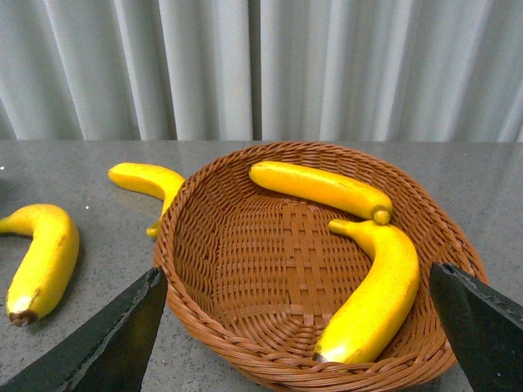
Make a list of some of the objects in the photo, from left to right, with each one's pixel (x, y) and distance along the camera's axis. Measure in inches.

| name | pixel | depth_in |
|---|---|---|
| yellow banana | [42, 278] | 10.8 |
| yellow banana | [163, 184] | 16.5 |
| brown wicker basket | [255, 274] | 12.1 |
| yellow banana | [355, 197] | 14.3 |
| yellow banana | [363, 327] | 8.5 |
| white curtain | [440, 70] | 23.7 |

